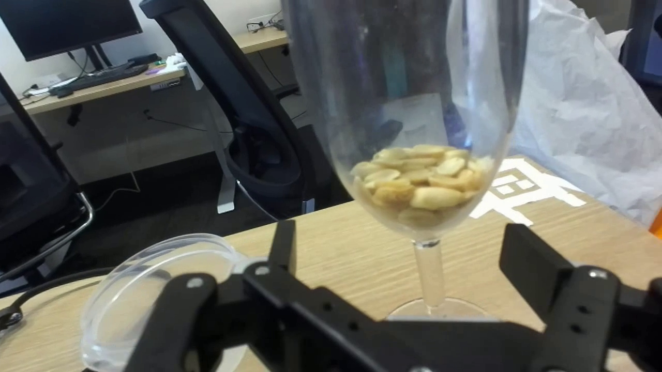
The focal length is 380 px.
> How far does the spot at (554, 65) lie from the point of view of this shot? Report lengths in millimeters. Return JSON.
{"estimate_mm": 470}
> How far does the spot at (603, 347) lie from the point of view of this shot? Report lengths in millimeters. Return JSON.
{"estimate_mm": 77}
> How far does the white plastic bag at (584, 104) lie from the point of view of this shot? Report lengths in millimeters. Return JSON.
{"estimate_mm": 466}
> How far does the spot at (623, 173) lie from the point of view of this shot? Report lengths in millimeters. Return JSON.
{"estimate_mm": 460}
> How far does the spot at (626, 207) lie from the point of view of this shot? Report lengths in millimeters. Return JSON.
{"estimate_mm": 438}
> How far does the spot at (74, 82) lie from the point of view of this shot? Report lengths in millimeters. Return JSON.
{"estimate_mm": 2204}
